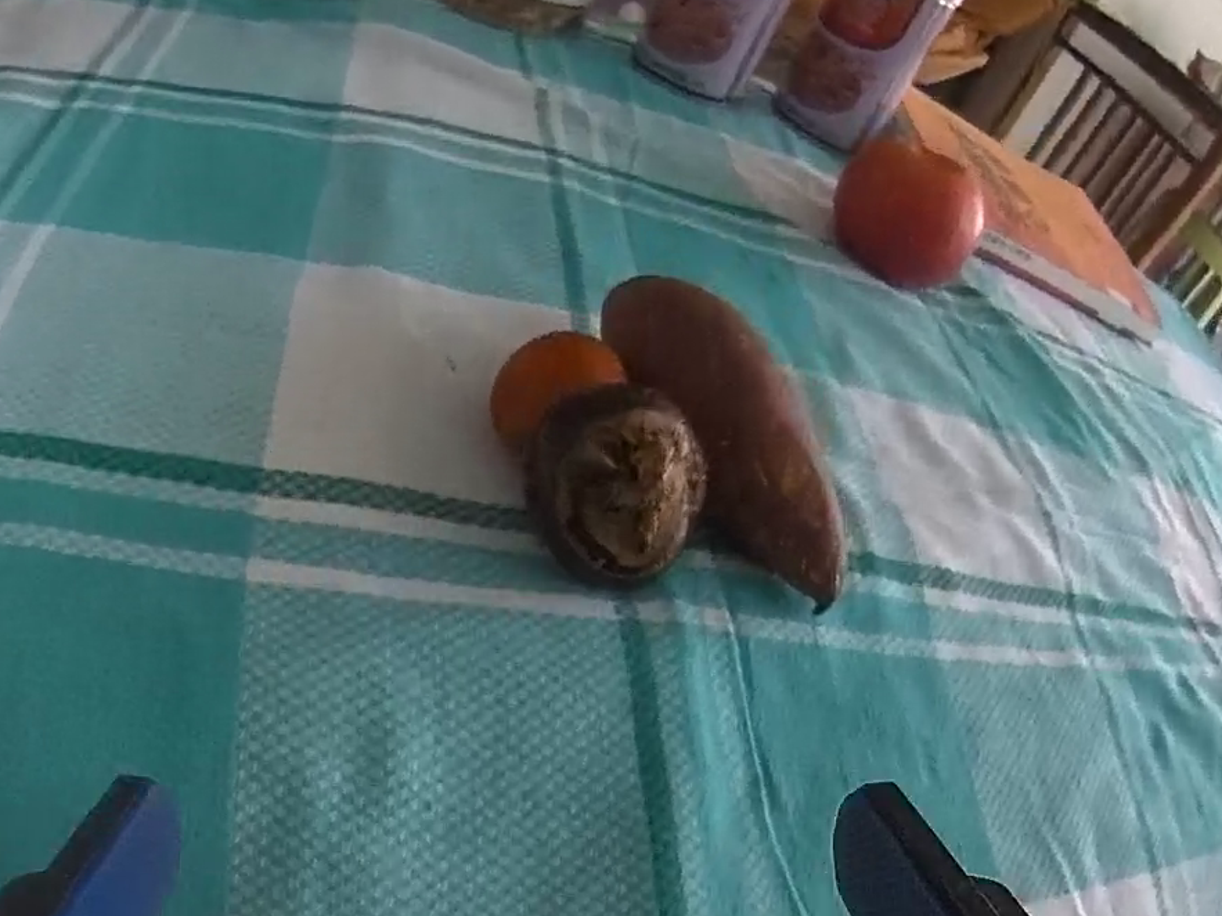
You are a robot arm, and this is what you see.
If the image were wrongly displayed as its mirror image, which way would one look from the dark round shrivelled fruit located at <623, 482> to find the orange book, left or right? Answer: Left
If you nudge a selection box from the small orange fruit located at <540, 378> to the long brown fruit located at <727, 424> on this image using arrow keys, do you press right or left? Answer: Right
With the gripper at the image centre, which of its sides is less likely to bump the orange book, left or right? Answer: Left
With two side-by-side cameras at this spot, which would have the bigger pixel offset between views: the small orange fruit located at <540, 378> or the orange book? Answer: The small orange fruit
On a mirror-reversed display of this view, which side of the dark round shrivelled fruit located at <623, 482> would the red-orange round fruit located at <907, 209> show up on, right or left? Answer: Left
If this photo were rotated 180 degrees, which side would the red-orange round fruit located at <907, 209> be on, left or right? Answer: Left
